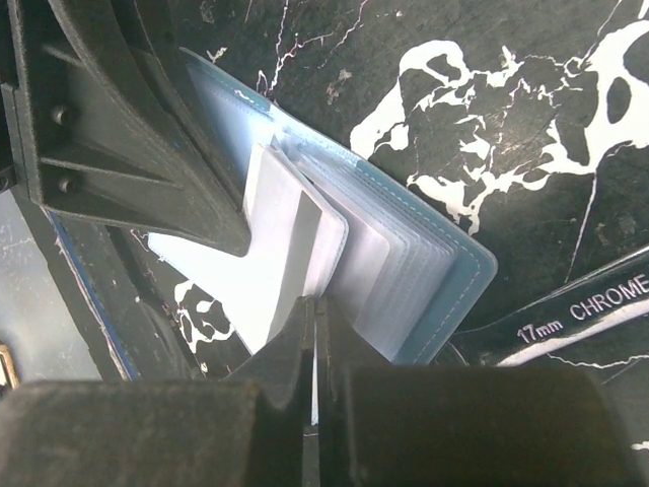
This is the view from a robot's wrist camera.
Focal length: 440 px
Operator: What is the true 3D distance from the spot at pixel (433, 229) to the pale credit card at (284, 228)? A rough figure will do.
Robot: 51 mm
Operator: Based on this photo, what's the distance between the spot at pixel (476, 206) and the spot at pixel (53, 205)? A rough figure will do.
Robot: 153 mm
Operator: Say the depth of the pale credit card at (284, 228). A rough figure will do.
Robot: 154 mm
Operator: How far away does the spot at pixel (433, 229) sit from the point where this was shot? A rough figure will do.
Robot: 136 mm
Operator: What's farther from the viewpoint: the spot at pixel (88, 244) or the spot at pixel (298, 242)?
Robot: The spot at pixel (88, 244)
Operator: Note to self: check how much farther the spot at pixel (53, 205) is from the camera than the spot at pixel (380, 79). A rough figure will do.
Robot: 26 mm
